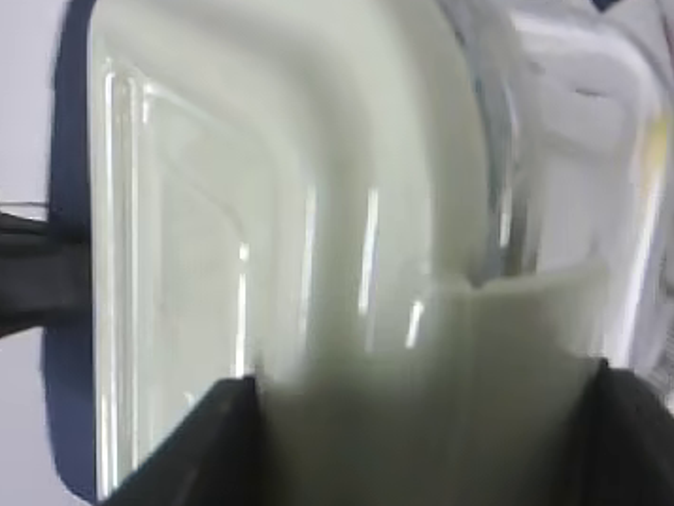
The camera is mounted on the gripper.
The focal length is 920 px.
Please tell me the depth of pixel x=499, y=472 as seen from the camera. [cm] In this image, the depth of pixel x=499, y=472 is roughly 10.0 cm.
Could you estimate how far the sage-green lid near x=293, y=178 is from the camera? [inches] From the viewpoint of this photo, the sage-green lid near x=293, y=178 is 4.0 in away.
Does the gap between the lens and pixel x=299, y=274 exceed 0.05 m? yes
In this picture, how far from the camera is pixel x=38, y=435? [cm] The estimated depth of pixel x=38, y=435 from the camera is 95.1 cm.
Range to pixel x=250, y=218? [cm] The z-distance from the camera to pixel x=250, y=218 is 11.3 cm.
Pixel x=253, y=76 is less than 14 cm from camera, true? yes
